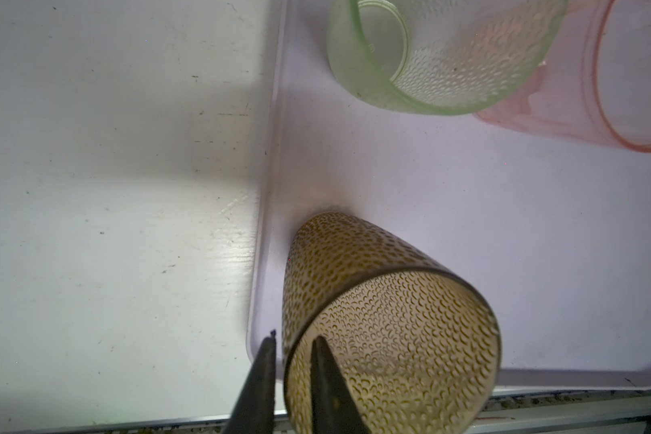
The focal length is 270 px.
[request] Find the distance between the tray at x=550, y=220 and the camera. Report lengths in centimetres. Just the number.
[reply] 19.5
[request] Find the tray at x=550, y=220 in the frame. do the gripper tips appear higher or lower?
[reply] lower
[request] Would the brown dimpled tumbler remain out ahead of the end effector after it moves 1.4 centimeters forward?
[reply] yes
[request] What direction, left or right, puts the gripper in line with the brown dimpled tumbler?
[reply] right
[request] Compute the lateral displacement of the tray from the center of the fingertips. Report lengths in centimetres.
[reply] 18.7 to the right
